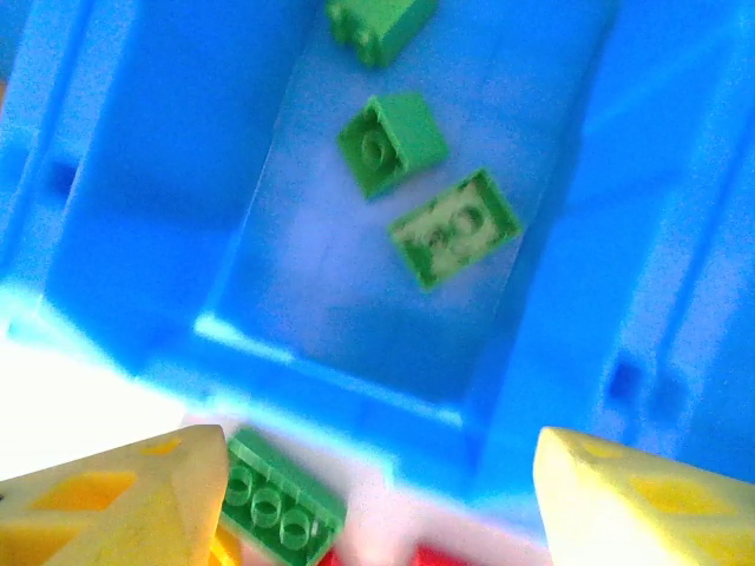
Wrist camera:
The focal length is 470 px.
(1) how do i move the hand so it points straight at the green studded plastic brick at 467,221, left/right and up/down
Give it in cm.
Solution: 3.6 cm to the right; 0.9 cm up
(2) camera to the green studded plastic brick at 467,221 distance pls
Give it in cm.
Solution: around 19.2 cm
